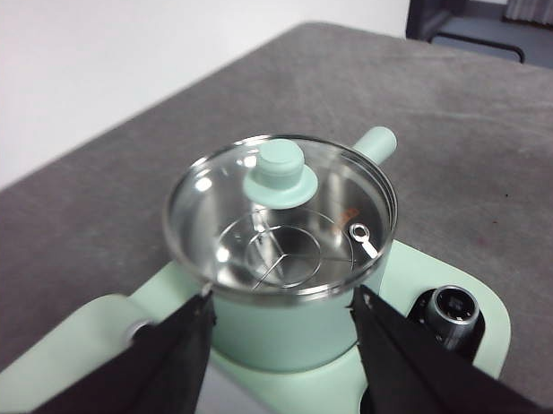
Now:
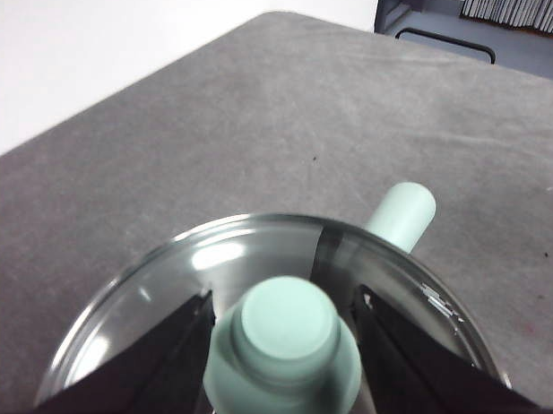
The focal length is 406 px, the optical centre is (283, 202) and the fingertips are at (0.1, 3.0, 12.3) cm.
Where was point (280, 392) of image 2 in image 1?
[274, 187]
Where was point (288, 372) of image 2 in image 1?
[277, 168]
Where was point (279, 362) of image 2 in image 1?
[273, 164]
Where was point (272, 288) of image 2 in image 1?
[274, 142]
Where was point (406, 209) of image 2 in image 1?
[376, 140]
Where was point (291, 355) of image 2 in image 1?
[279, 162]
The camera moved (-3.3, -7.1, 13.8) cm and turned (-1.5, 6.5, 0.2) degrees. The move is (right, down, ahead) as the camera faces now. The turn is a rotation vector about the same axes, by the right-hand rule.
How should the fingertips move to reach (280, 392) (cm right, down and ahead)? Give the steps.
Match in image 1: (274, 187)
Lens distortion: small
Corrected for the turn = (274, 187) rotated by (1.5, -6.5, -0.2) degrees = (227, 176)
Parallax in y = 176 - 392 = -216 px
Pixels from centre = 176 - 202 = -26 px
Depth = (focal length * move down - pixels from centre * move ahead) / parallax = (406 * (-7.1) - (-26) * 13.8) / (-216) = (-2882.6 - (-358.8)) / (-216) = -2523.8 / (-216) = 11.7 cm
Right of the camera = (x - centre x) * depth / focal length = (280 - 283) * 11.7 / 406 = -0.1 cm
Down from the camera = (y - centre y) * depth / focal length = (392 - 202) * 11.7 / 406 = 5.5 cm
From the fingertips = (right, down, depth) - fingertips = (-0.1, 5.5, 11.7) - (0.1, 3.0, 12.3) = (-0.2, 2.5, -0.6) cm
Would closing now pinch that exact spot? no
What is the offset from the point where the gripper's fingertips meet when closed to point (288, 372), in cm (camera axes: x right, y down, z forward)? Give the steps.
Match in image 1: (277, 168)
Lens distortion: small
Corrected for the turn = (277, 168) rotated by (1.5, -6.5, -0.2) degrees = (230, 157)
Parallax in y = 157 - 372 = -215 px
Pixels from centre = 157 - 202 = -45 px
Depth = (focal length * move down - pixels from centre * move ahead) / parallax = (406 * (-7.1) - (-45) * 13.8) / (-215) = (-2882.6 - (-621)) / (-215) = -2261.6 / (-215) = 10.5 cm
Right of the camera = (x - centre x) * depth / focal length = (288 - 283) * 10.5 / 406 = 0.1 cm
Down from the camera = (y - centre y) * depth / focal length = (372 - 202) * 10.5 / 406 = 4.4 cm
From the fingertips = (right, down, depth) - fingertips = (0.1, 4.4, 10.5) - (0.1, 3.0, 12.3) = (0.0, 1.4, -1.8) cm
Would closing now pinch that exact spot? yes
